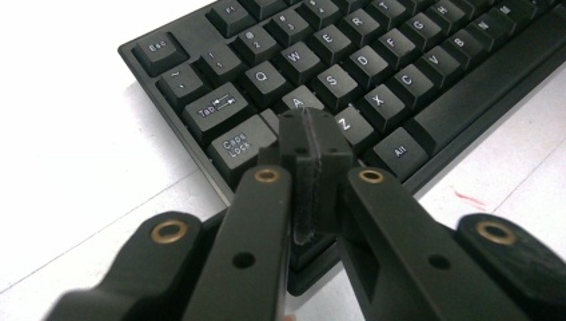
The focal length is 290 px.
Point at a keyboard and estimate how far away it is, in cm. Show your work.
Pixel: (417, 68)
Opposite edges: (154, 101), (515, 101)
Size in pixels = 515 − 154 = 361 px
Physical size ≈ 15.9 cm
Depth = focal length × physical size / size in pixels = 290 × 15.9 / 361 = 12.8 cm
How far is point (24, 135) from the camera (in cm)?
12.5
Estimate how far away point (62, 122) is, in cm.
12.9
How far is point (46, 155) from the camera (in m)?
0.122
